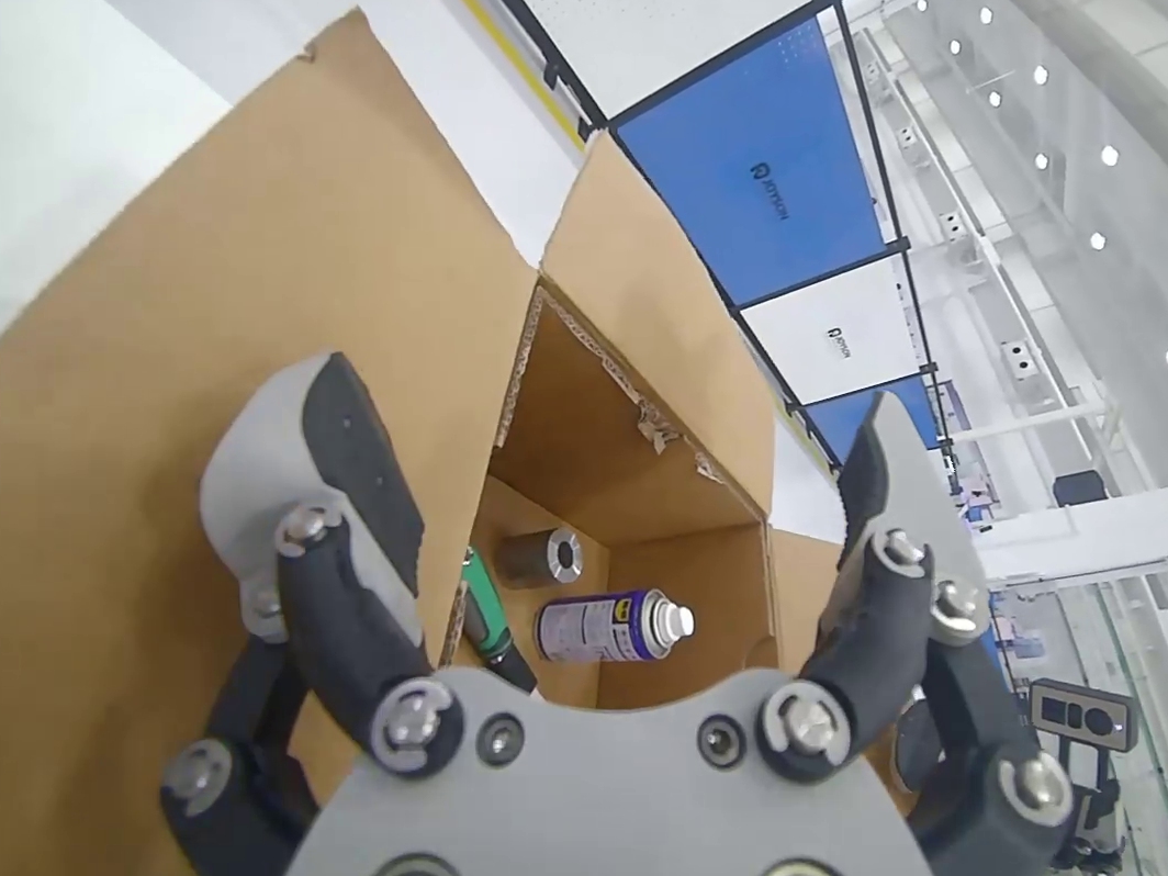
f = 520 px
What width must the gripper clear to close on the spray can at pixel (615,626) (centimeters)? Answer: 4.3 cm.
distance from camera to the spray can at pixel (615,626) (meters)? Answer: 0.348 m.
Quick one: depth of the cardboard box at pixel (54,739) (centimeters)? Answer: 8.2 cm.
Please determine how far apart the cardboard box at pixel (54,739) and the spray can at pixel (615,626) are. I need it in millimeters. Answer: 303 mm.
